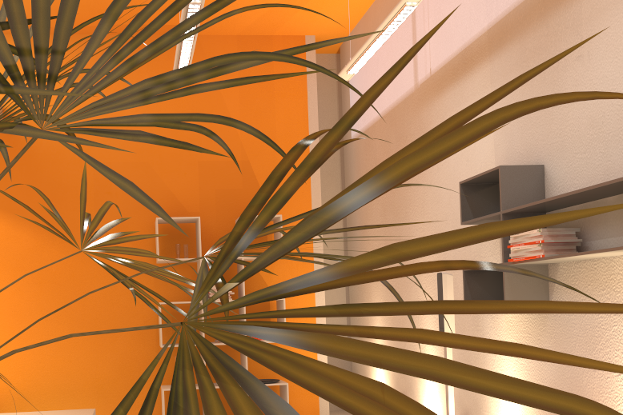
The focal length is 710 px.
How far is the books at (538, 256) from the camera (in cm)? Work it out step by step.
Endpoints: (507, 260), (576, 251)
Physical size: about 35.1 cm
Size in pixels = sqrt((576 - 507)^2 + (260 - 251)^2) = 70 px
Depth = focal length * physical size / size in pixels = 710 * 35.1 / 70 = 356.0 cm
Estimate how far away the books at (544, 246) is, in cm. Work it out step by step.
Endpoints: (509, 247), (580, 245)
Physical size: about 36.3 cm
Size in pixels = sqrt((580 - 509)^2 + (247 - 245)^2) = 71 px
Depth = focal length * physical size / size in pixels = 710 * 36.3 / 71 = 363.0 cm
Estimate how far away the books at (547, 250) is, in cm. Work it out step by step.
Endpoints: (510, 252), (576, 245)
Physical size: about 33.5 cm
Size in pixels = sqrt((576 - 510)^2 + (252 - 245)^2) = 66 px
Depth = focal length * physical size / size in pixels = 710 * 33.5 / 66 = 360.4 cm
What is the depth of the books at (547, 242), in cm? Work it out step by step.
Endpoints: (508, 244), (581, 243)
Physical size: about 36.6 cm
Size in pixels = sqrt((581 - 508)^2 + (244 - 243)^2) = 73 px
Depth = focal length * physical size / size in pixels = 710 * 36.6 / 73 = 356.0 cm
